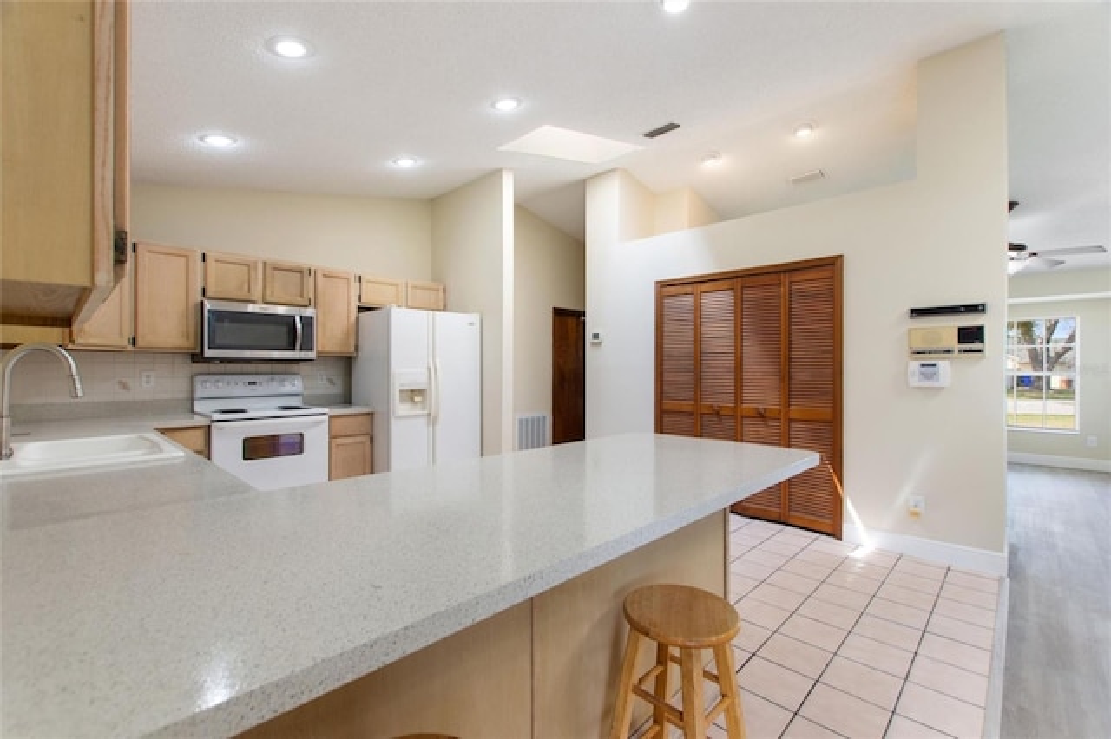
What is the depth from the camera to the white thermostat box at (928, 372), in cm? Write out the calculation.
Opposite edges: (907, 374), (950, 374)
Physical size across the line of sight ≈ 26.0 cm
Apparent size = 950 - 907 = 43 px
Focal length ≈ 510 px
Distance = focal length * physical size / apparent size = 510 * 26.0 / 43 = 308.4 cm
